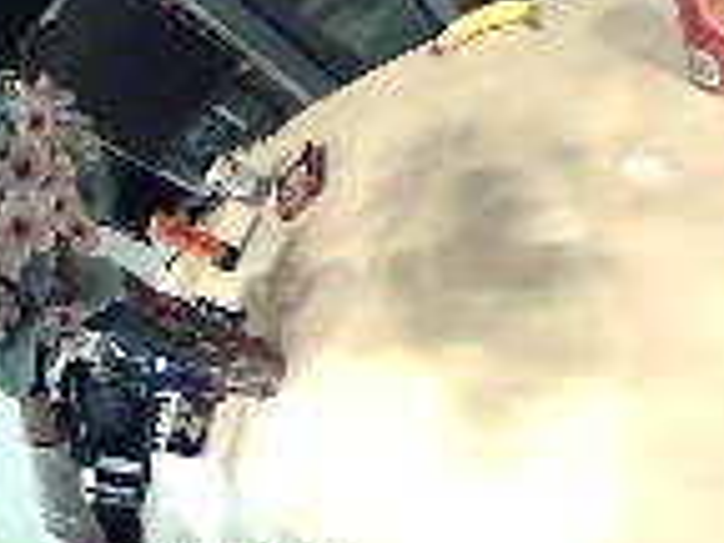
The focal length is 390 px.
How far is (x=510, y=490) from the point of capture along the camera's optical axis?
9.35 inches

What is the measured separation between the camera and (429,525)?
0.903 feet

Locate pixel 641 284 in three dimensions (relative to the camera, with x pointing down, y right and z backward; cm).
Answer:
(1.2, 18.6, -21.7)

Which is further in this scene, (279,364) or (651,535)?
(279,364)

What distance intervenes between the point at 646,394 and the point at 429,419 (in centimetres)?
17.6

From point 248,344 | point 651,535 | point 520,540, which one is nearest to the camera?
point 651,535

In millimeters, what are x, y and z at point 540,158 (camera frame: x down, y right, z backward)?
(-109, 165, -331)

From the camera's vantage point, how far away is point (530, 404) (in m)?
0.251

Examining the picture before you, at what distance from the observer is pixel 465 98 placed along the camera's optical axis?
46.6cm

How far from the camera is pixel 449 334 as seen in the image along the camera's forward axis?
0.334 m

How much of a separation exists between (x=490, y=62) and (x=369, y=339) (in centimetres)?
39.1

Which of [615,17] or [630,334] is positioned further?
[615,17]

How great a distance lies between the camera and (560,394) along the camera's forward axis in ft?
0.775

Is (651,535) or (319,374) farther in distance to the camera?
(319,374)

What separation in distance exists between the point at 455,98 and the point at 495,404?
400mm

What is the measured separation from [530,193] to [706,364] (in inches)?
8.34

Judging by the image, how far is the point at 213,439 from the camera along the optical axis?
62.1cm

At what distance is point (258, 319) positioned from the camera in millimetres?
639

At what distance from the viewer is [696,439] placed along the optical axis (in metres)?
0.156

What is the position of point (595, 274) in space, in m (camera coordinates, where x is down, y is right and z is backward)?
(0.004, 0.167, -0.247)

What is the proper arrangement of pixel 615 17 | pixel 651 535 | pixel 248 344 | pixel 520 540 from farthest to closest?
pixel 248 344, pixel 615 17, pixel 520 540, pixel 651 535

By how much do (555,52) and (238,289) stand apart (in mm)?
667

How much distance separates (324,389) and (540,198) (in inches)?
12.13
